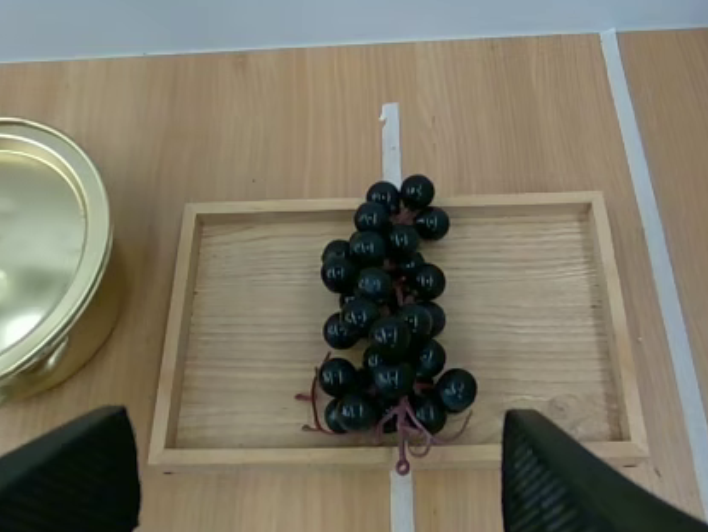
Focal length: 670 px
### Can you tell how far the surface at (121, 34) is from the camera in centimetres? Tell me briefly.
Depth: 49.7cm.

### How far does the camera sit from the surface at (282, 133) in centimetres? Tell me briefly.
Somewhere near 47.1cm.

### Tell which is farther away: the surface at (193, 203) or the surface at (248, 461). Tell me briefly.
The farther one is the surface at (193, 203).

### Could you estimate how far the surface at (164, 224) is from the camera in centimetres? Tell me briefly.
About 44.9cm from the camera.

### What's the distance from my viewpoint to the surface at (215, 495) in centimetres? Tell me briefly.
Depth: 37.1cm.

